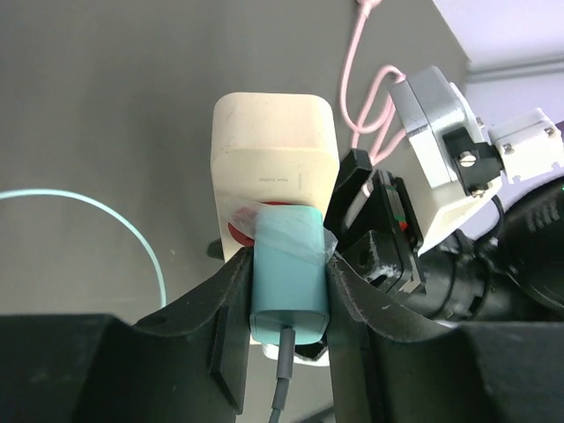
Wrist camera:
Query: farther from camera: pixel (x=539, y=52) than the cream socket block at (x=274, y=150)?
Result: yes
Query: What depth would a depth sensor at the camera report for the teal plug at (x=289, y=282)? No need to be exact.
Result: 0.12 meters
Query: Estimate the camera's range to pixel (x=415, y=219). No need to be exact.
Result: 0.17 meters
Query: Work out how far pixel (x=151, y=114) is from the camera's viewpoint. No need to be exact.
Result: 0.27 meters
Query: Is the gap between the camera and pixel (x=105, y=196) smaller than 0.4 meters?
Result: yes
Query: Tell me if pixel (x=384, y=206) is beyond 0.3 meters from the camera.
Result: no
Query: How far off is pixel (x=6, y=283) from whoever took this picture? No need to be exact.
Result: 0.22 meters
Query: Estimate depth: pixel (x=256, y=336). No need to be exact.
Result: 0.13 meters
